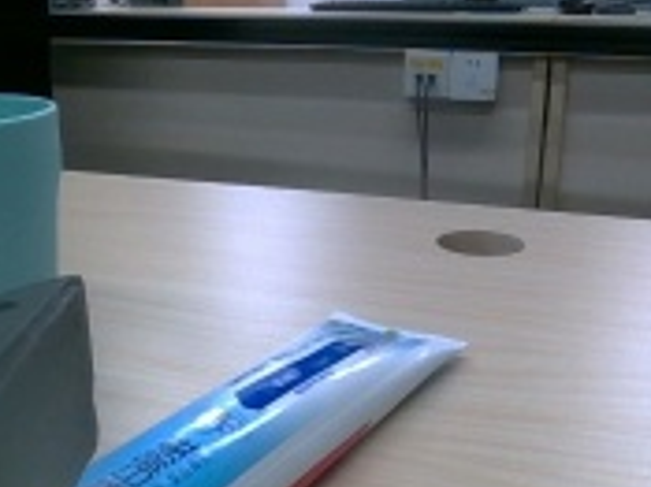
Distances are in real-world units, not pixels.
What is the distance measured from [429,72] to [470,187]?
0.232 meters

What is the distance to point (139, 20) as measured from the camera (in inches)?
63.32

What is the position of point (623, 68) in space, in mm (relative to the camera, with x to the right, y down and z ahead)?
(517, -303, 1402)

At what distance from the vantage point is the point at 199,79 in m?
1.648

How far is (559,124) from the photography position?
1.465 metres

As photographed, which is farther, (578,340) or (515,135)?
(515,135)

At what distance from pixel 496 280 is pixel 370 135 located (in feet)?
3.891

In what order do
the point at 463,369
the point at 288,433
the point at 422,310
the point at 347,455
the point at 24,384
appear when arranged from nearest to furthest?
the point at 24,384, the point at 288,433, the point at 347,455, the point at 463,369, the point at 422,310

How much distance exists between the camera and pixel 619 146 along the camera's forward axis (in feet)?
4.739

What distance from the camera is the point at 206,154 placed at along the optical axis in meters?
1.693

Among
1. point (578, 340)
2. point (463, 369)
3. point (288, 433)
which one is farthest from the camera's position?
point (578, 340)

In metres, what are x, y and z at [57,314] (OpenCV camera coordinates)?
(-0.030, 0.008, 0.090)

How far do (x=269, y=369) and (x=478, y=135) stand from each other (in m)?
1.327

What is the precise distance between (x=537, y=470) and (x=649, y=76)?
130.4cm

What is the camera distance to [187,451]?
192 millimetres

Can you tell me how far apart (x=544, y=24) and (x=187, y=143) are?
2.577 feet

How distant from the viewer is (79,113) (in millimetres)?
1764

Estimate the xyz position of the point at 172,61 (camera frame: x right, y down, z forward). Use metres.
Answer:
(-0.308, -0.369, 1.657)

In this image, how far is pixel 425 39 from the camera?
1.374 meters

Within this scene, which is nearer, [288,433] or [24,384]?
[24,384]

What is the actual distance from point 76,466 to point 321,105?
1.511m

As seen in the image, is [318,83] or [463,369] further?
[318,83]

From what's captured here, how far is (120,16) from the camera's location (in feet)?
5.323
